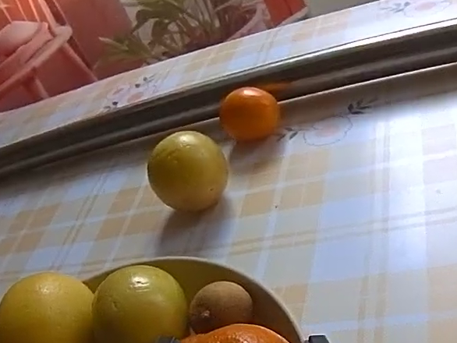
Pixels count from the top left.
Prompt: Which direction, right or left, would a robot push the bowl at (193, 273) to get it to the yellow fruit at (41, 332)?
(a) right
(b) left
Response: b

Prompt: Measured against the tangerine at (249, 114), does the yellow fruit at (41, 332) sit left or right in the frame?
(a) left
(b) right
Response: a

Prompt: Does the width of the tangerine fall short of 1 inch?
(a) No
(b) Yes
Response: a

